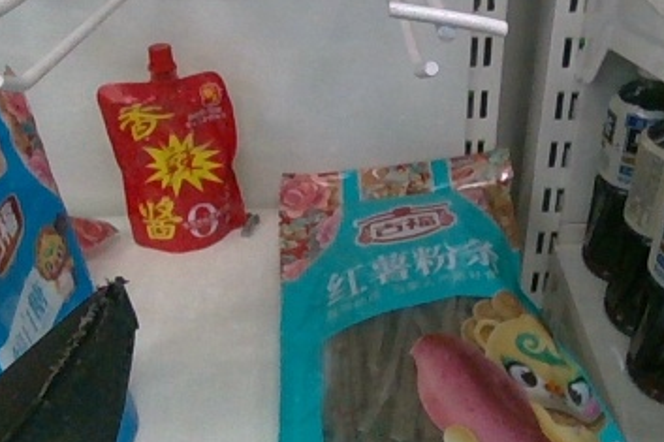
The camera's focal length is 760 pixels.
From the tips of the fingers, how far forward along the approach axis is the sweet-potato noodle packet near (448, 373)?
Depth-wise, along the approach, the sweet-potato noodle packet near (448, 373) lies in front of the fingers by 236 millimeters.
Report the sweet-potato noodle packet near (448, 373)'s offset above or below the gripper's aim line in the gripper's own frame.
In the gripper frame, the vertical correction needed to align with the sweet-potato noodle packet near (448, 373) is 270 millimeters down.
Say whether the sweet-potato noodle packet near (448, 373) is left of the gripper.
nope
